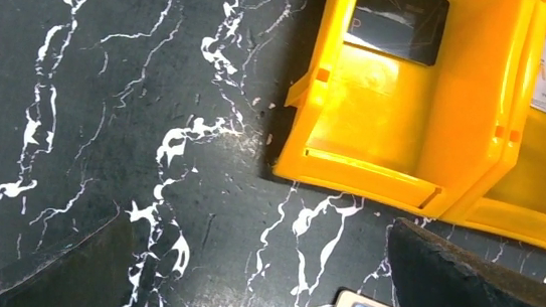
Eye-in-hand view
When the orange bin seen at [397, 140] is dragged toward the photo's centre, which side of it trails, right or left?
right
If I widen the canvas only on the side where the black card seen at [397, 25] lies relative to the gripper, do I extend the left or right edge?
right
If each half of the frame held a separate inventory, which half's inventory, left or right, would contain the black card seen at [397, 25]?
right
